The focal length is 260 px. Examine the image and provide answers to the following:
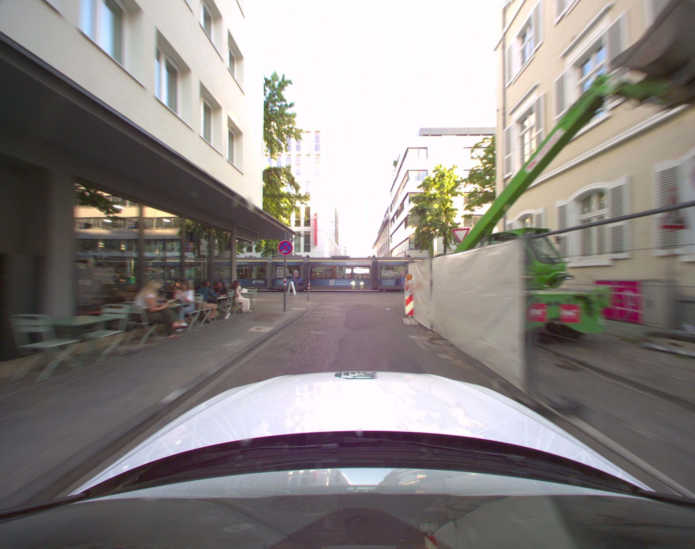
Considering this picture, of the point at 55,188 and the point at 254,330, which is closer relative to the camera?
the point at 55,188

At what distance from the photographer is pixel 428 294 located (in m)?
6.69

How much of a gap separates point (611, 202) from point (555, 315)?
3910 millimetres

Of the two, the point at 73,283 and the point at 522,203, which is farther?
the point at 522,203

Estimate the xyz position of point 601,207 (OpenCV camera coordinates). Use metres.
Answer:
(7.10, -1.85, 7.41)

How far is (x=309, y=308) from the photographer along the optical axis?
12.6 metres

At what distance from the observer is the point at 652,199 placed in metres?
5.85

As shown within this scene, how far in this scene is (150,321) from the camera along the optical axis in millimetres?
5448

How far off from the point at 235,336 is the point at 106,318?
2.43m

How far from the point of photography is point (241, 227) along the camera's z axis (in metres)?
10.9

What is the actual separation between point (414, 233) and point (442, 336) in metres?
27.3

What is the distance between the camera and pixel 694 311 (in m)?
5.13

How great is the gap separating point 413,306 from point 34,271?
8.39 meters

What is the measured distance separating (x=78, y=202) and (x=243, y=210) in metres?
3.94

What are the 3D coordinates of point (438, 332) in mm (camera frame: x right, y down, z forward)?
(1966, 1351, 5942)

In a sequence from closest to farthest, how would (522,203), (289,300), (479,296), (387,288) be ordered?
(479,296) → (522,203) → (289,300) → (387,288)

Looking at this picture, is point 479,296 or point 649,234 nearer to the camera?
point 479,296

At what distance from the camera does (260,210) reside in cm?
896

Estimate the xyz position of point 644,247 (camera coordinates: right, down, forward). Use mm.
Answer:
(6825, -587, 6071)

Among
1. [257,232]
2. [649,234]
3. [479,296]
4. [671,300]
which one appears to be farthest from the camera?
[257,232]

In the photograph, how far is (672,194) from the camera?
205 inches

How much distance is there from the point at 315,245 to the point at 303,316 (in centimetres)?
2575

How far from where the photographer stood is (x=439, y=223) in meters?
29.1
